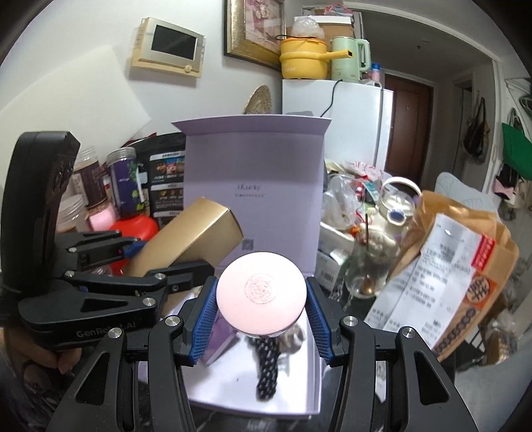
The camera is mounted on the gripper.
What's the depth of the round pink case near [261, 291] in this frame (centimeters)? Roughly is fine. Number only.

11

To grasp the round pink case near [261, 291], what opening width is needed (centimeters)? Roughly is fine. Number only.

5

